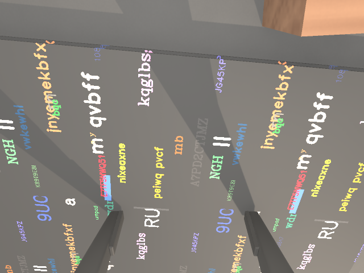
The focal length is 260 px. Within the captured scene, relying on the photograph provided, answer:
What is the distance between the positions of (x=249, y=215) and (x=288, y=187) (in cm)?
2.4

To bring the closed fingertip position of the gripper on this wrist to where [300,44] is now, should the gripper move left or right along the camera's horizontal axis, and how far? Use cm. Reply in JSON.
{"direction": "right", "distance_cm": 4.9}

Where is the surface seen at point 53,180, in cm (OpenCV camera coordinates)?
(-6.5, 2.2, 13.1)

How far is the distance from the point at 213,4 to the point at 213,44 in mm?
15

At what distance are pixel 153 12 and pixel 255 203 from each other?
0.105 meters

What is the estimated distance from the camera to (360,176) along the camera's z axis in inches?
5.08

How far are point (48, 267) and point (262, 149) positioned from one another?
0.487 ft

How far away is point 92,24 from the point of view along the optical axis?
0.107 meters

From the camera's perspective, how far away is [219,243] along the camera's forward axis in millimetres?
151

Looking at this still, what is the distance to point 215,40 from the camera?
0.357ft

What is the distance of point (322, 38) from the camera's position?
0.356 feet

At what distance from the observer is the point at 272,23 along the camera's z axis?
9.4 cm

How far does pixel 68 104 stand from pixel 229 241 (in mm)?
113

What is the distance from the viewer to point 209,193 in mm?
134

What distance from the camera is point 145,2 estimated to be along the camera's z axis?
0.103 m

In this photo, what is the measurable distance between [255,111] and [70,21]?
8.7cm

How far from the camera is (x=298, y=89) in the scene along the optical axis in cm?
10.9

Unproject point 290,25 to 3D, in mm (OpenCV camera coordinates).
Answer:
(33, -34, 78)

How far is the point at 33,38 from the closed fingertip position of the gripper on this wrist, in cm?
10.9

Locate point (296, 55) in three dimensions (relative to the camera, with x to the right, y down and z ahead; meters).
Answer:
(0.049, -0.035, 0.112)
